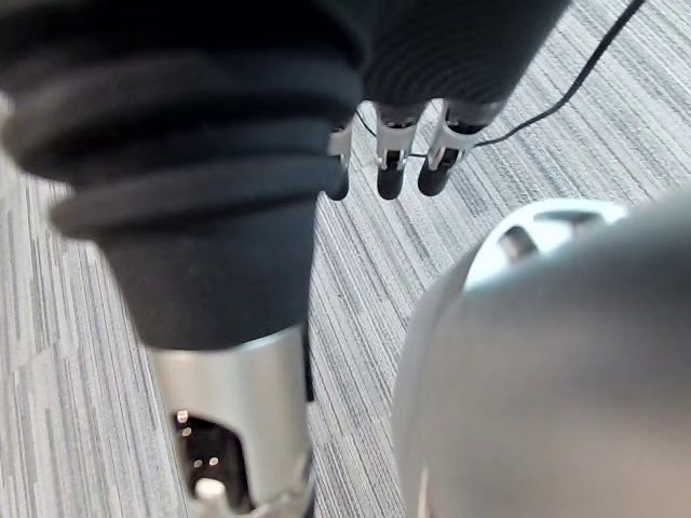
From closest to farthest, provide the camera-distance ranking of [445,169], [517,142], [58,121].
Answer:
[58,121], [445,169], [517,142]

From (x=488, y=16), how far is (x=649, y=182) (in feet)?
2.030

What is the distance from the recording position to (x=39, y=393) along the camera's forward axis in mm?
980

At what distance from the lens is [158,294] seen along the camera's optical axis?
46 millimetres

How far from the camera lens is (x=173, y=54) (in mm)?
36

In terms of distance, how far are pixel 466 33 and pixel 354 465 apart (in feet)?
2.072

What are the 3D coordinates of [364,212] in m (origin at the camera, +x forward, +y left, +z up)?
(0.654, -0.056, 0.120)

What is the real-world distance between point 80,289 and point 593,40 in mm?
1383

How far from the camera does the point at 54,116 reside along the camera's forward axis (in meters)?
0.038

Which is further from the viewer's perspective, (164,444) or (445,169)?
(164,444)

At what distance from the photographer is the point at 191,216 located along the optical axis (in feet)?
0.139

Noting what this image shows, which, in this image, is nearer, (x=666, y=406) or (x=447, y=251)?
(x=666, y=406)

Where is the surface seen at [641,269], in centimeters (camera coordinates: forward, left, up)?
(13.5, -12.8, 0.1)

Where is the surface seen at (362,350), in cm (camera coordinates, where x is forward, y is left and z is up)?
(59.6, -4.7, -14.5)

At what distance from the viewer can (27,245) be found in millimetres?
1180

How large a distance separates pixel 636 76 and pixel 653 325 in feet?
2.036

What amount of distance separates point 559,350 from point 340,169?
0.501 ft

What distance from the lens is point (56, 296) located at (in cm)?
104.2

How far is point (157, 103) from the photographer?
37 millimetres

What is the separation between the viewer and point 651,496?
0.340 feet

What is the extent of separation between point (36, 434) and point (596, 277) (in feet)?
4.526

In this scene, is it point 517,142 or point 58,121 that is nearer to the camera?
point 58,121

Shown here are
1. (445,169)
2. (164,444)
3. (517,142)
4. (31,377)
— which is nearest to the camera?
(445,169)
